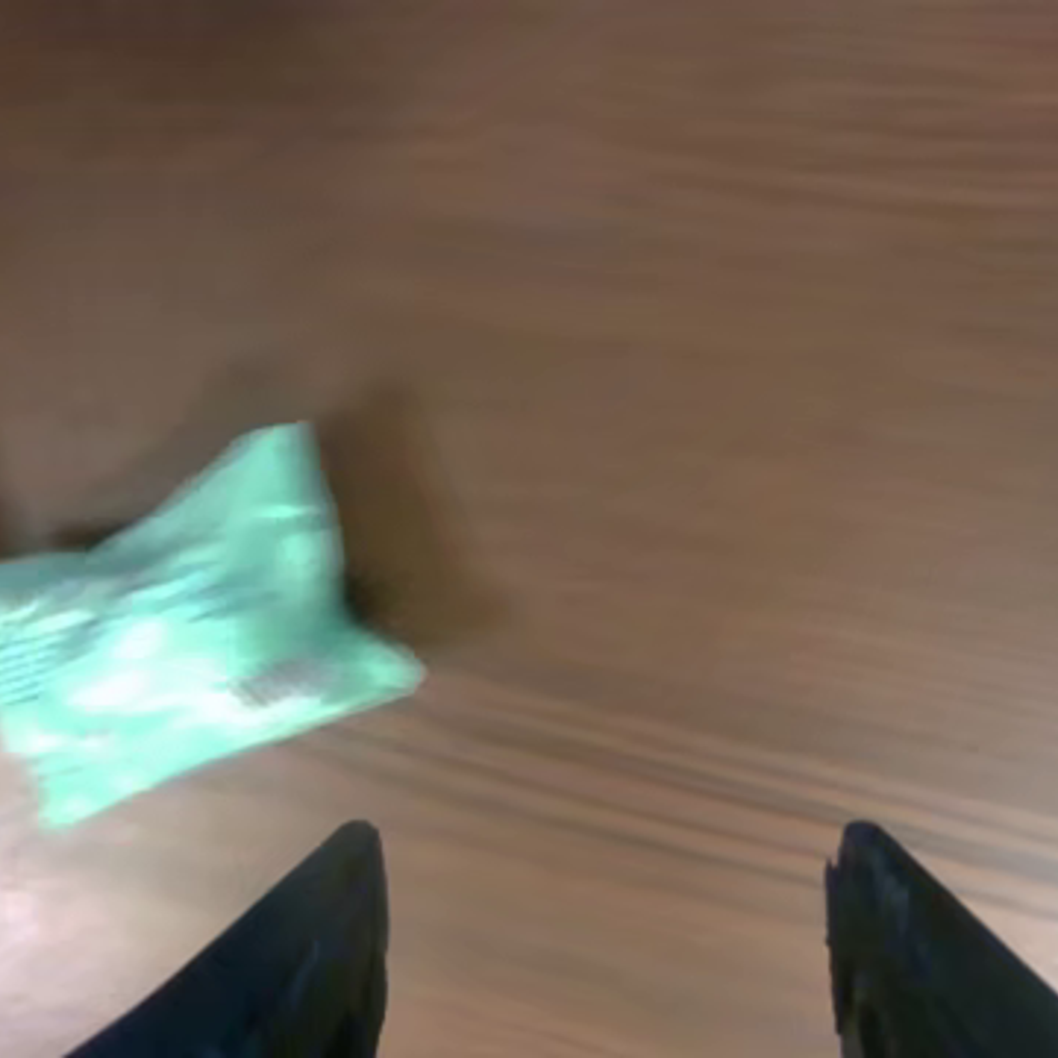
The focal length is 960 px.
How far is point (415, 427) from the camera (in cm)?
26.0
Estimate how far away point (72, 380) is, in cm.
28.0
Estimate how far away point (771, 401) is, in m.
0.24
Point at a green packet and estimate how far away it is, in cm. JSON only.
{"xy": [168, 648], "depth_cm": 23.8}
